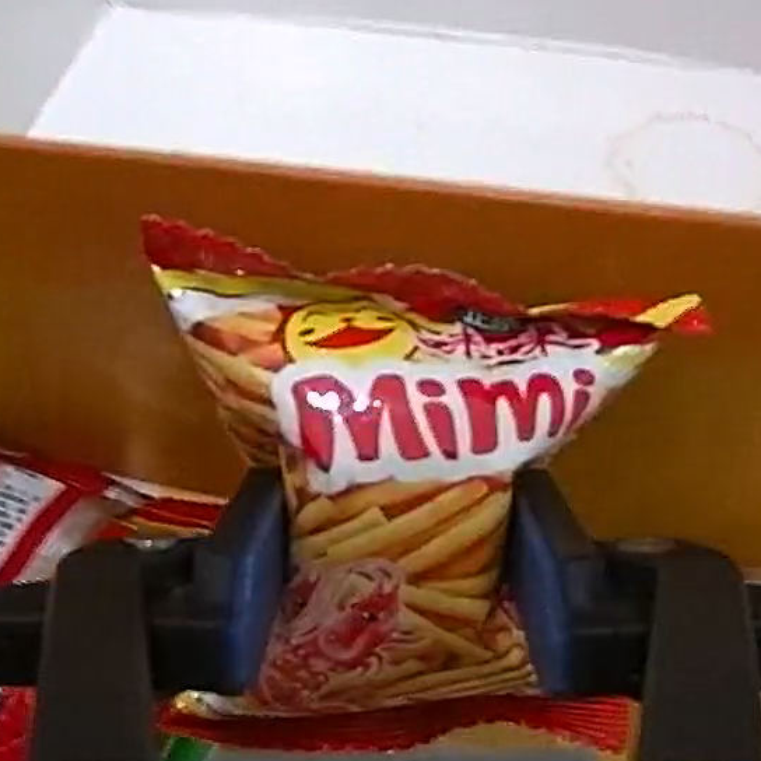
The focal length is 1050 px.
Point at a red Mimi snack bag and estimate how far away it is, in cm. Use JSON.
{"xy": [397, 393], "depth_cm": 12.6}
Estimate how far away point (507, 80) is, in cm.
37.9
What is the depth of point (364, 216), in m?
0.18
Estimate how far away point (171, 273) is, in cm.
13.9
